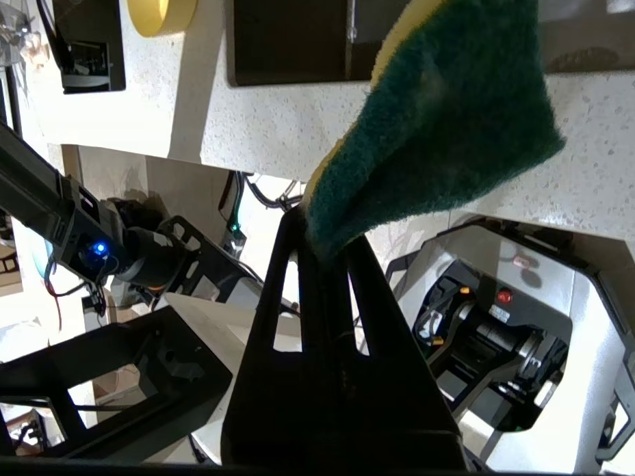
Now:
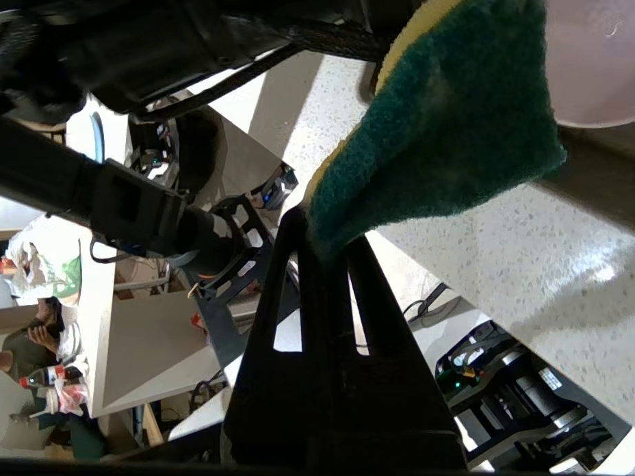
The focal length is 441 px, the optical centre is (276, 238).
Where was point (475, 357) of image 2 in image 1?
[438, 324]
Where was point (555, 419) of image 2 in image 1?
[519, 350]
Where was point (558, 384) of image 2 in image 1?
[507, 314]
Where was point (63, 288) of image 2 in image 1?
hidden
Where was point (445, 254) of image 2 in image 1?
[316, 161]
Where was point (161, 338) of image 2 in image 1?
hidden
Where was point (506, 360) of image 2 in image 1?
[462, 315]
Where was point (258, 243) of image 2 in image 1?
[197, 246]
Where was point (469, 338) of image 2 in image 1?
[426, 308]
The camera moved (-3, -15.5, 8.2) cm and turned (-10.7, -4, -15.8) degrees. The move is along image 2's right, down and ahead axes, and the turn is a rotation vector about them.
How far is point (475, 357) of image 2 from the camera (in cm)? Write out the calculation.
In image 1: (438, 324)
Lens distortion: small
With the camera's turn undone = (438, 324) rotated by (10.7, 4, 15.8) degrees = (450, 287)
Disparity in y = 287 - 357 = -70 px
Pixels from centre = 287 - 238 = 49 px
Depth = (focal length · move down - pixels from centre · move ahead) / disparity = (441 · (-15.5) - 49 · 8.2) / (-70) = (-6835.5 - 401.8) / (-70) = -7237.3 / (-70) = 103.4 cm
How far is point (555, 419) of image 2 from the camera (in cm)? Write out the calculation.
In image 1: (519, 350)
Lens distortion: small
With the camera's turn undone = (519, 350) rotated by (10.7, 4, 15.8) degrees = (520, 334)
Disparity in y = 334 - 419 = -85 px
Pixels from centre = 334 - 238 = 96 px
Depth = (focal length · move down - pixels from centre · move ahead) / disparity = (441 · (-15.5) - 96 · 8.2) / (-85) = (-6835.5 - 787.2) / (-85) = -7622.7 / (-85) = 89.7 cm
